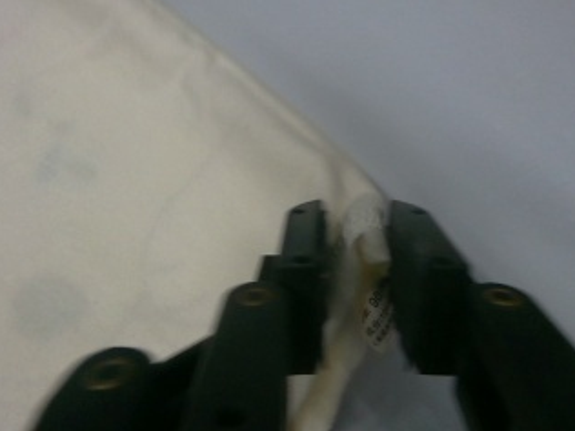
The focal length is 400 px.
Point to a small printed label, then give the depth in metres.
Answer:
(377, 317), 0.089 metres

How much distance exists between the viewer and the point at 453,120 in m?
0.147

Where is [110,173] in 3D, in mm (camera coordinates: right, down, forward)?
(-65, -15, 150)

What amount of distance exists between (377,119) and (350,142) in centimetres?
1.5

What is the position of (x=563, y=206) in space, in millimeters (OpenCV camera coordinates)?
(96, -3, 131)

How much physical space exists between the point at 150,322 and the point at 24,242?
0.055m

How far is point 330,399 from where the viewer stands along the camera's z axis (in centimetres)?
9.2

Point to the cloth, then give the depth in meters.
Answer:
(113,179), 0.149 meters

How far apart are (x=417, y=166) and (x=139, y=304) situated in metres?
0.106

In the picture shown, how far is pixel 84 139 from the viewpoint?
0.157 meters

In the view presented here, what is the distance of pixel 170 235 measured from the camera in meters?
0.139

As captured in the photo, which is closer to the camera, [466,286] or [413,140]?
[466,286]

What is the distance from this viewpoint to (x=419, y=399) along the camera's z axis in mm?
114

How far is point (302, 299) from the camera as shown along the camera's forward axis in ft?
0.240

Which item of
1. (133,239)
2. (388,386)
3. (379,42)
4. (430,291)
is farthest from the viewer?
(379,42)

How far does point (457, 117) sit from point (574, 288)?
0.237ft

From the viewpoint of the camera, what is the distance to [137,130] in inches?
6.15

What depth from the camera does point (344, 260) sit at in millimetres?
89

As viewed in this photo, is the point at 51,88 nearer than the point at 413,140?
No
